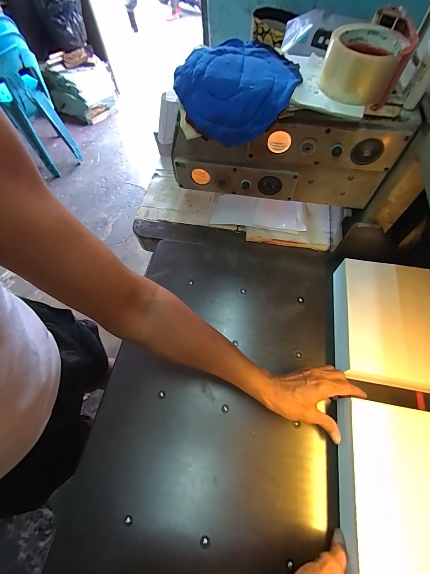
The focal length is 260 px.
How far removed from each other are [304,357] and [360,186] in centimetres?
32.9

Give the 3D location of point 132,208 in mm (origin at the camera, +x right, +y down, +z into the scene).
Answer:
(-631, -593, 1940)

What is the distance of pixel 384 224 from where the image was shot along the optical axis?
499mm

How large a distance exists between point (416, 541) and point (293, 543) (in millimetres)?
158

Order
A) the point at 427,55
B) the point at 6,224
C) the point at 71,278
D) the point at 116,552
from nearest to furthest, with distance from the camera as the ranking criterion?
1. the point at 6,224
2. the point at 71,278
3. the point at 427,55
4. the point at 116,552

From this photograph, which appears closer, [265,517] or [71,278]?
[71,278]

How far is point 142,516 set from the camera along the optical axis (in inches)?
14.93

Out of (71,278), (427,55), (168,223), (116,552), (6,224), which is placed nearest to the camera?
(6,224)

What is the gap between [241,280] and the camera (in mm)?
556

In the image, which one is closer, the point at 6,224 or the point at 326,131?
the point at 6,224

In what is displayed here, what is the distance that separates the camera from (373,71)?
1.003 ft

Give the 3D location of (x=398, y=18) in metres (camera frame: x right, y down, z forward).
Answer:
(0.241, -0.352, 0.336)

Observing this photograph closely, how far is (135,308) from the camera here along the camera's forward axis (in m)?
0.299

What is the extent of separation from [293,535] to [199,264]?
0.476 metres

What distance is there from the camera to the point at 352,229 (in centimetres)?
48.0

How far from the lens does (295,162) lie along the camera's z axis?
434mm

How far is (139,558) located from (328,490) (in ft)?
0.949

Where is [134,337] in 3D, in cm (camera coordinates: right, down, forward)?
(-10.2, 6.4, 32.4)

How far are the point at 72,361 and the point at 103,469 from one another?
7.19 inches

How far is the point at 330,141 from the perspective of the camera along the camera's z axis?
1.278 feet

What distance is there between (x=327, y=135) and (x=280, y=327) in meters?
0.335

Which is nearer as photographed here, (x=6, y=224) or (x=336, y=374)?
(x=6, y=224)

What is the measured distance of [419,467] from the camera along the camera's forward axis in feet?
1.273
